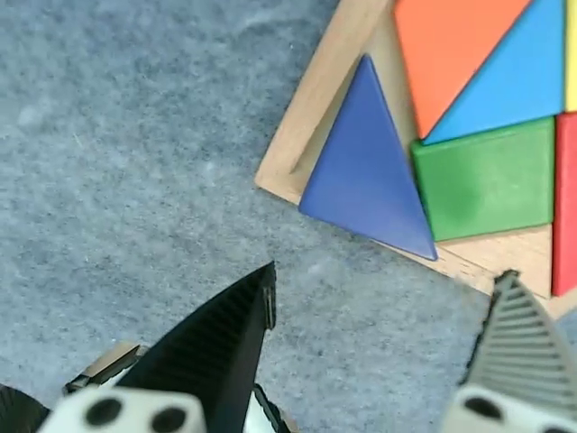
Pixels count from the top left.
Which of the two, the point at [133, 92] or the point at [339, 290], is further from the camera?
The point at [339, 290]
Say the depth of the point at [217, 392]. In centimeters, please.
8.3 centimeters
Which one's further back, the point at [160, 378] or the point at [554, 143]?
The point at [554, 143]
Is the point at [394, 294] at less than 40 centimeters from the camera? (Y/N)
Y
